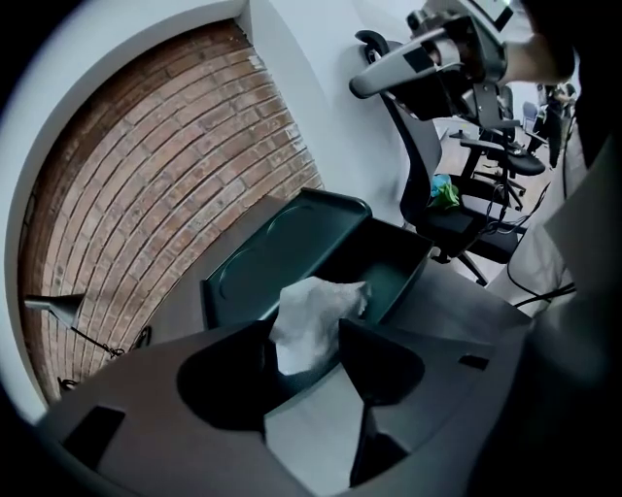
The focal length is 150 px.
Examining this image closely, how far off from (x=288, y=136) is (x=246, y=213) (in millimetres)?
351

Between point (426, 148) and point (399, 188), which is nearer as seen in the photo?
point (426, 148)

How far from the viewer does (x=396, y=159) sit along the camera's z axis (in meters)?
0.620

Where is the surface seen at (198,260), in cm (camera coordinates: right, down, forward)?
(-41.6, 4.7, 47.1)

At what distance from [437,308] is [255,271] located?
0.232m

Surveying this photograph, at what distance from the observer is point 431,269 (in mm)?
160

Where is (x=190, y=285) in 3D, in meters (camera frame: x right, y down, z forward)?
(-0.393, 0.125, 0.394)

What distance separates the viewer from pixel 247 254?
0.215m

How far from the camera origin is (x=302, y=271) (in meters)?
0.156

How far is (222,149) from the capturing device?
1.278ft

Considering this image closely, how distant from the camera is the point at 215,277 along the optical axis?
218mm

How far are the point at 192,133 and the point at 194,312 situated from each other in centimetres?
52.9

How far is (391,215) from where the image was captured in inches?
31.91

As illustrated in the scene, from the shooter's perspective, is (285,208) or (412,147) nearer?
(285,208)

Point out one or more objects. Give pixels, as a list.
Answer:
- box [409, 268]
- office chair [451, 223]

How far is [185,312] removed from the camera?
32.3cm

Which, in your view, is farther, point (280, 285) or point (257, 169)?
point (257, 169)

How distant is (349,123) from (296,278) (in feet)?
1.777
